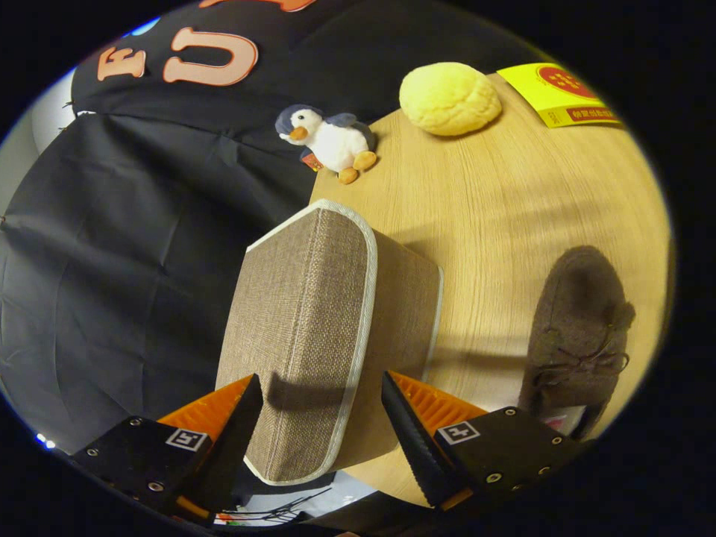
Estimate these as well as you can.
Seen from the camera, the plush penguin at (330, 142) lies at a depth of 43 cm.
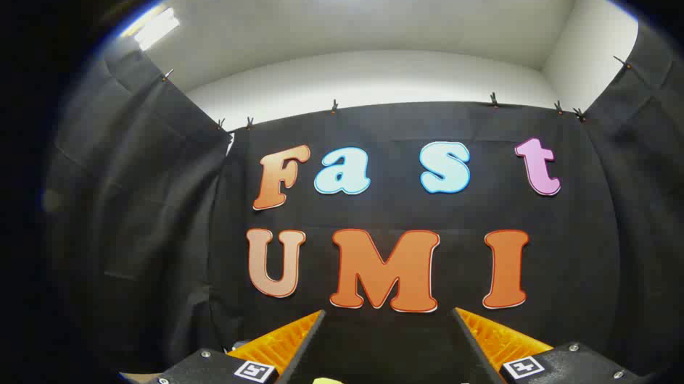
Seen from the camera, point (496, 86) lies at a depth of 142 cm.
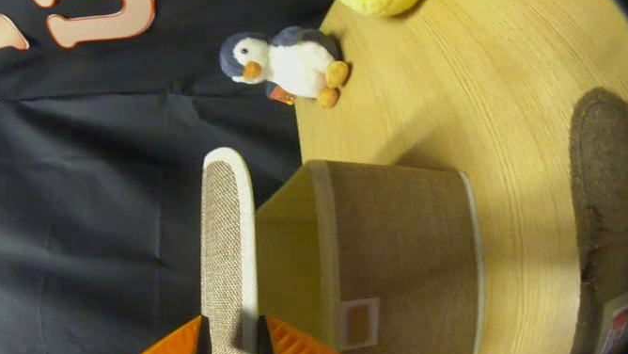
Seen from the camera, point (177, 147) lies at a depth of 92 cm.
